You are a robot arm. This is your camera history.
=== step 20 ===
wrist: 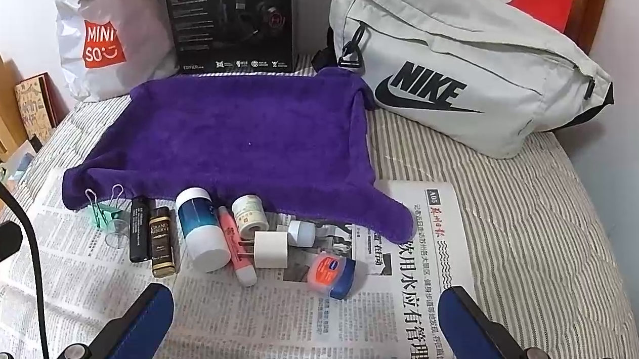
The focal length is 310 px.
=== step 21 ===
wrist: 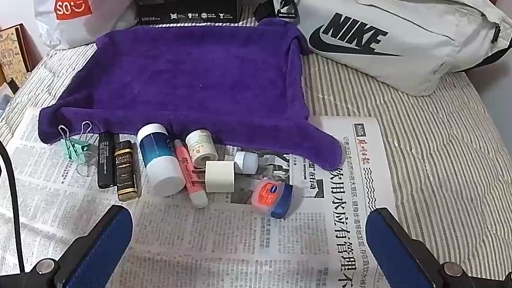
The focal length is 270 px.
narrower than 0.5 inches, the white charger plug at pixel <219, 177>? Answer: no
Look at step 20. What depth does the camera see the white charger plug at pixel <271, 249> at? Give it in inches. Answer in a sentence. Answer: From the lens, the white charger plug at pixel <271, 249> is about 10.0 inches away.
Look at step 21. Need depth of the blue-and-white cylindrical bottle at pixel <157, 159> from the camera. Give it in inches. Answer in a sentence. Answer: The estimated depth of the blue-and-white cylindrical bottle at pixel <157, 159> from the camera is 10.3 inches.
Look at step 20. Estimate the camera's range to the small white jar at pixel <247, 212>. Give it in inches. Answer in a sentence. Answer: The small white jar at pixel <247, 212> has a depth from the camera of 10.8 inches.
